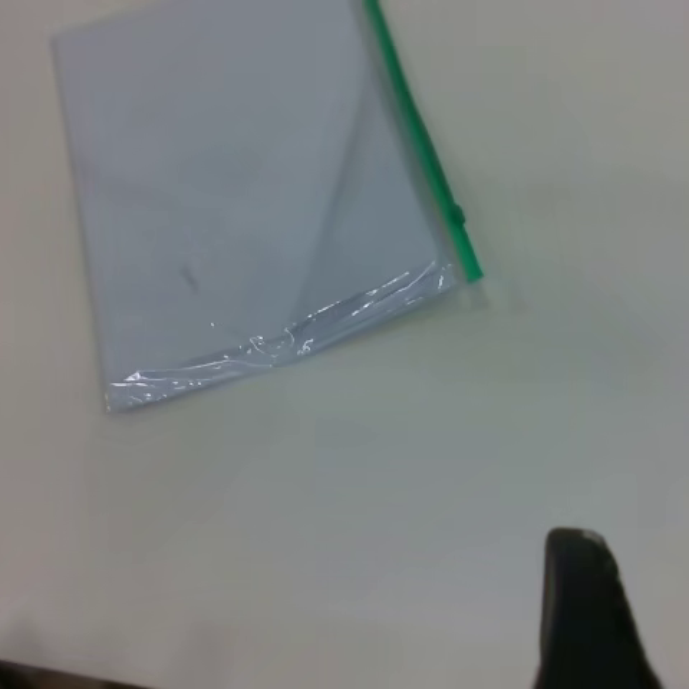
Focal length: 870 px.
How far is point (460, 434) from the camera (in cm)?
48.1
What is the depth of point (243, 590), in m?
0.47
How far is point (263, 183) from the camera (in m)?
0.56
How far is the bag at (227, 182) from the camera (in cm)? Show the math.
Actual span ≈ 23.1 cm
Edges: (82, 225), (424, 125)
Apparent span = √((424 - 82)² + (225 - 125)²) = 356 px
Distance from the camera = focal length × actual span / apparent span = 870 × 23.1 / 356 = 56.5 cm
